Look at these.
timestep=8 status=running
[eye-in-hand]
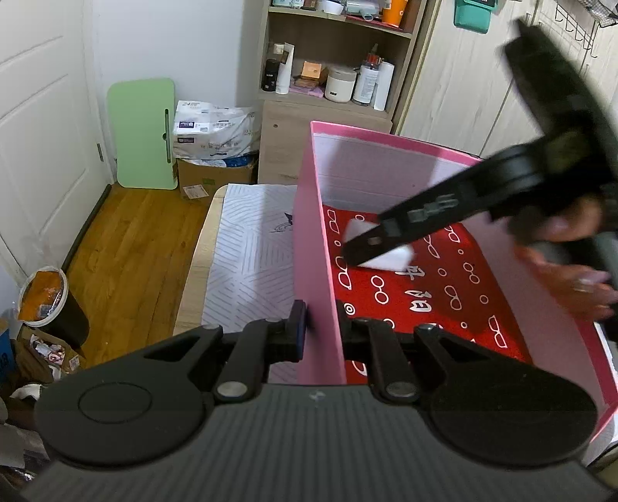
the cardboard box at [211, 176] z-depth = 120.8 cm
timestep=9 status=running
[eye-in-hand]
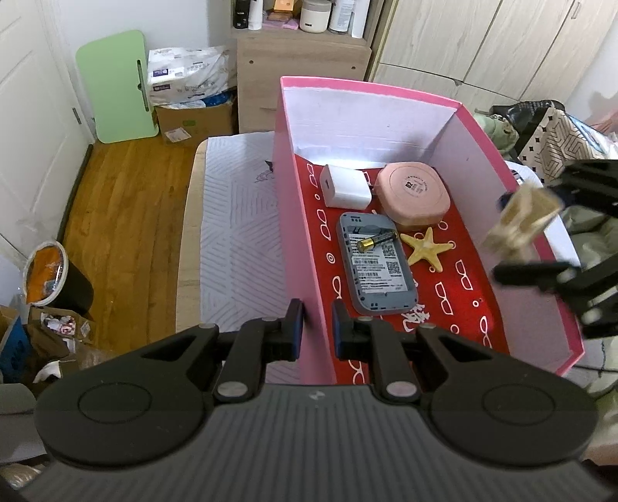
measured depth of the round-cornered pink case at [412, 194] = 28.1 cm
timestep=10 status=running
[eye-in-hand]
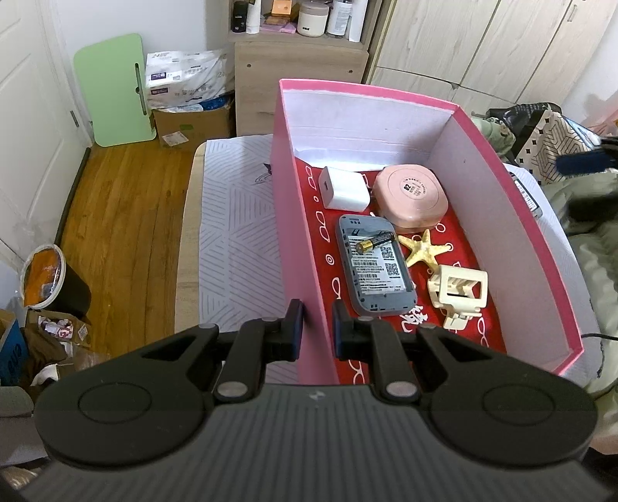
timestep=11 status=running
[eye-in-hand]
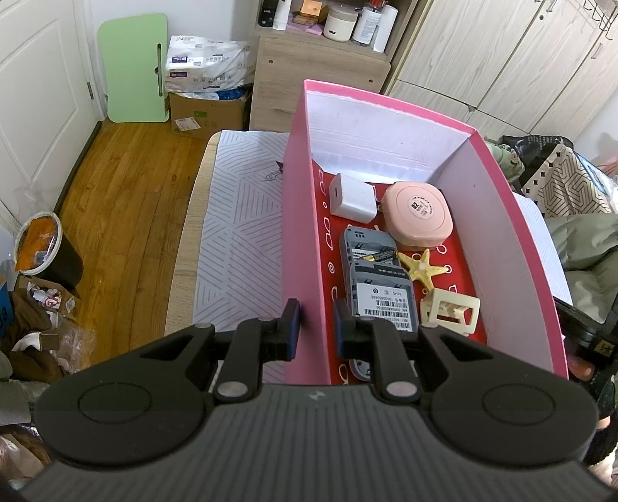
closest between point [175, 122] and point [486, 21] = point [486, 21]
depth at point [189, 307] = 22.2 cm
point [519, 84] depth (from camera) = 80.9 cm
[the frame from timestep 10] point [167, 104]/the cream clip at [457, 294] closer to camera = the cream clip at [457, 294]
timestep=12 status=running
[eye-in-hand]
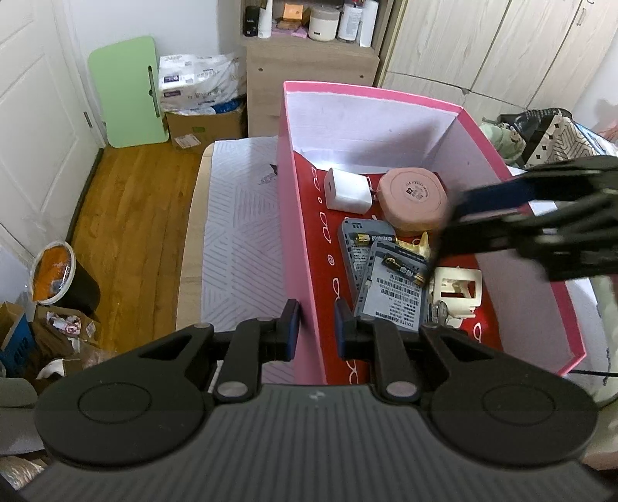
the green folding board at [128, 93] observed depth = 106.3 cm
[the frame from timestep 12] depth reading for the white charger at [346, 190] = 27.9 cm
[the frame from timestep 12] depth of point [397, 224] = 27.7 cm
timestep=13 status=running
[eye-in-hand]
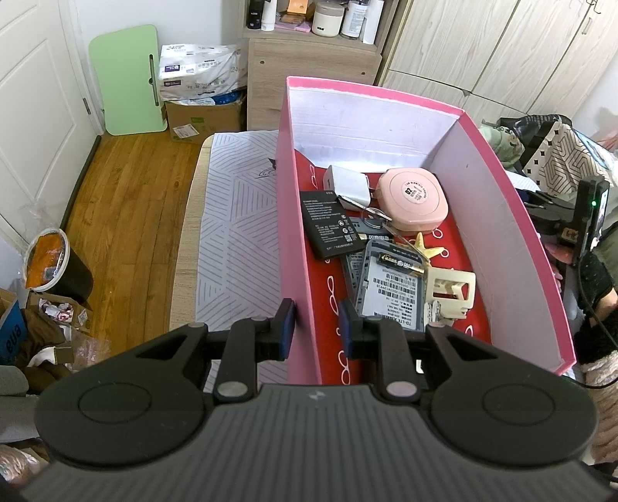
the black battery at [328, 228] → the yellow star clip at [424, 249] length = 10.7 cm
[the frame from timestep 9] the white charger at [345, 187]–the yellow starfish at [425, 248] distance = 9.8 cm
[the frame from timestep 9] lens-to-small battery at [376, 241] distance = 25.9 cm
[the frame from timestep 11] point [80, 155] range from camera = 103.9 cm
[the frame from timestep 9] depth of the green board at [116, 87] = 100.0 cm
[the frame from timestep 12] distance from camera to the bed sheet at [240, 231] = 27.7 cm
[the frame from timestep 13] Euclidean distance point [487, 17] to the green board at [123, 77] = 155.6 cm
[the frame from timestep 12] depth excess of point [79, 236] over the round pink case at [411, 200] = 70.9 cm
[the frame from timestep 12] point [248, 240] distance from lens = 27.2 cm
